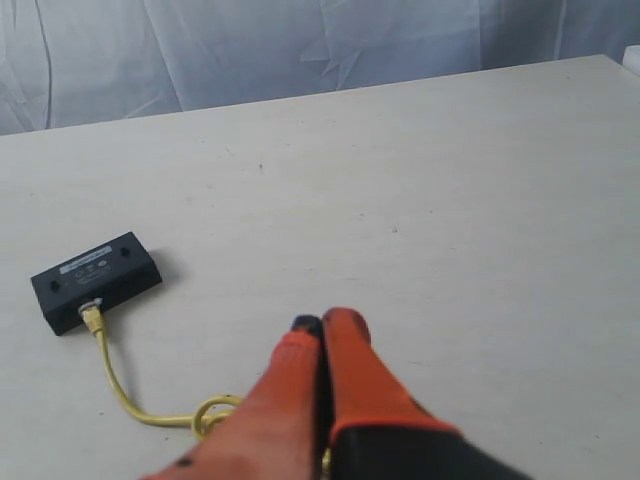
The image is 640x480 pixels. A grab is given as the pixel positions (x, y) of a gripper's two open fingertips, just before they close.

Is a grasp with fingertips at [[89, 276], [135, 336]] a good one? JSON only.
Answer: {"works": false, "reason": "finger_hits_object"}

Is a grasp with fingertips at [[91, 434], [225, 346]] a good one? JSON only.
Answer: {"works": false, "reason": "misses"}

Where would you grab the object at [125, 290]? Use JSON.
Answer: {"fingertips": [[49, 337], [164, 271]]}

